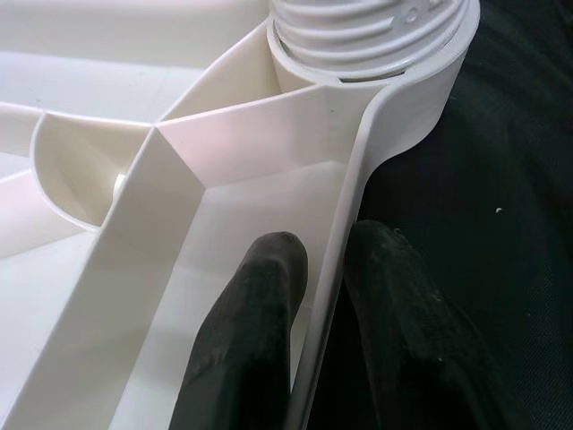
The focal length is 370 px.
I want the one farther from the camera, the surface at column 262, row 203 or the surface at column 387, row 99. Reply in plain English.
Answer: Seen from the camera, of the surface at column 262, row 203 and the surface at column 387, row 99 the further one is the surface at column 262, row 203.
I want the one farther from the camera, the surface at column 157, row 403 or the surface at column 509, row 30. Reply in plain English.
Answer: Seen from the camera, of the surface at column 157, row 403 and the surface at column 509, row 30 the further one is the surface at column 509, row 30.
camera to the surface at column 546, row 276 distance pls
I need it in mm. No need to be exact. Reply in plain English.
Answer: The z-distance from the camera to the surface at column 546, row 276 is 105 mm.
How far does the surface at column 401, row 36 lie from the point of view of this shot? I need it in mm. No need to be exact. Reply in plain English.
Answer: The distance between the lens and the surface at column 401, row 36 is 93 mm.
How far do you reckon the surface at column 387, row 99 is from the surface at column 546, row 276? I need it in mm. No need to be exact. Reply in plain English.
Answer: In the real scene, the surface at column 387, row 99 and the surface at column 546, row 276 are separated by 69 mm, point to point.
